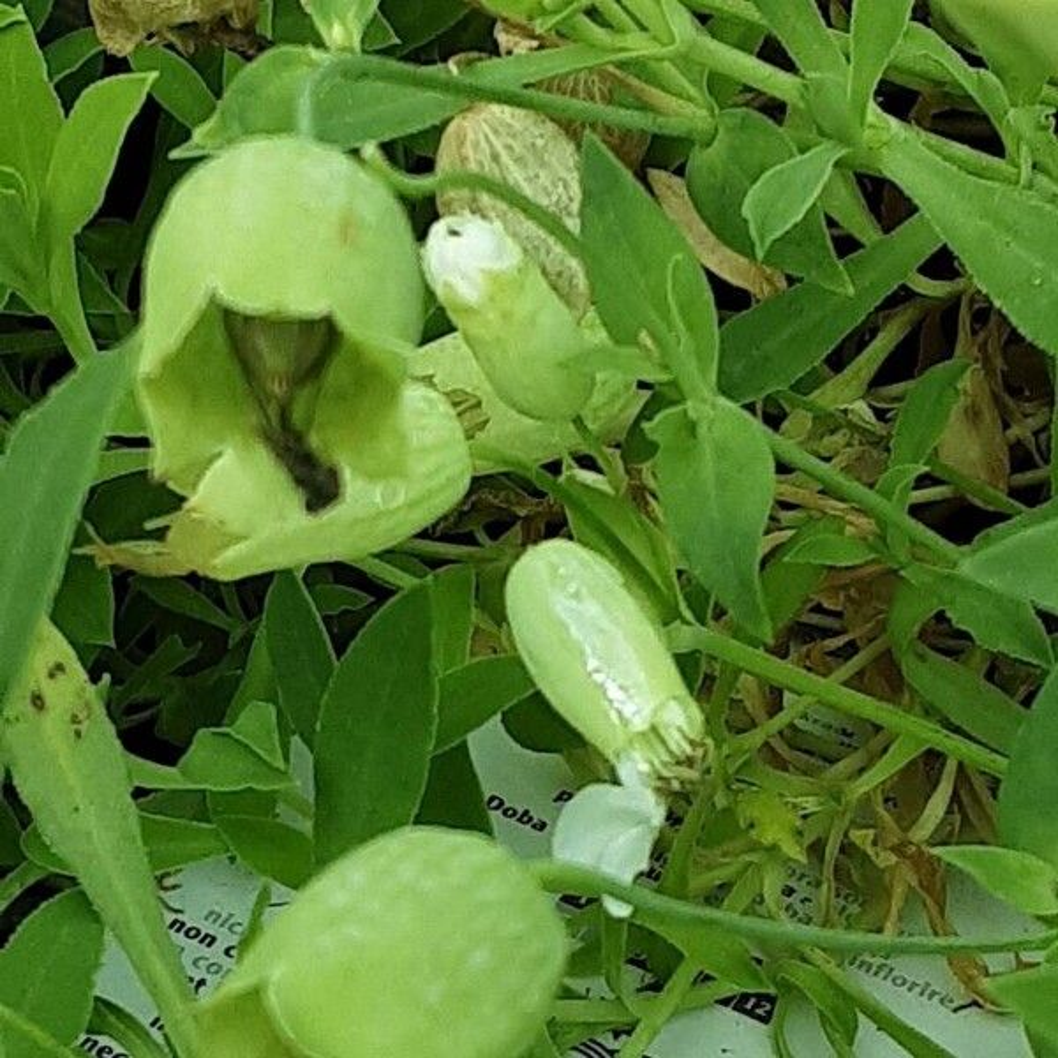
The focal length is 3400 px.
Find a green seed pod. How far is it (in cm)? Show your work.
Position in the image: (290, 367)
Edge pixels: (272, 138), (304, 561)
Size in the image = √((304 - 272)² + (561 - 138)²) = 424 px
Actual size ≈ 2.0 cm
Depth = focal length · actual size / size in the image = 3400 · 2.0 / 424 = 16.0 cm
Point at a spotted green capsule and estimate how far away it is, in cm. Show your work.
Position in the image: (399, 958)
Edge pixels: (201, 1014), (558, 916)
Size in the image = √((558 - 201)² + (1014 - 916)²) = 370 px
Actual size ≈ 1.7 cm
Depth = focal length · actual size / size in the image = 3400 · 1.7 / 370 = 15.6 cm
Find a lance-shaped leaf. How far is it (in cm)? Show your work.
Position in the image: (718, 501)
Edge pixels: (697, 404), (746, 630)
Size in the image = √((746 - 697)² + (630 - 404)²) = 231 px
Actual size ≈ 1.2 cm
Depth = focal length · actual size / size in the image = 3400 · 1.2 / 231 = 17.7 cm
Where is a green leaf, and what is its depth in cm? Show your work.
Position in the image: (355, 97)
Edge pixels: (178, 150), (609, 59)
Size in the image = √((609 - 178)² + (150 - 59)²) = 441 px
Actual size ≈ 2.3 cm
Depth = focal length · actual size / size in the image = 3400 · 2.3 / 441 = 17.7 cm
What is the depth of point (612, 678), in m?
0.18
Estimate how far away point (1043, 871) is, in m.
0.18
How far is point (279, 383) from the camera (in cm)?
16.1
